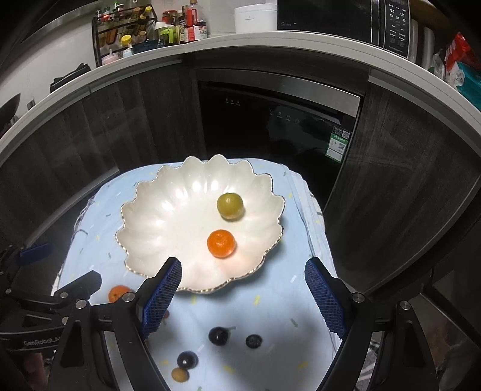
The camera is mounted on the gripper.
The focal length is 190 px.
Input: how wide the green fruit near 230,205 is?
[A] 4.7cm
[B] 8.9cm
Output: [A]
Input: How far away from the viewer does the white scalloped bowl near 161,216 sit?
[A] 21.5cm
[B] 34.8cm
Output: [B]
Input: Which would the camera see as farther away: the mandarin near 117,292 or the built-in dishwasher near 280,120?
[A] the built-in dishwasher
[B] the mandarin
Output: [A]
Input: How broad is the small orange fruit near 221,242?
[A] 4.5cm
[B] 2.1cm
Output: [A]
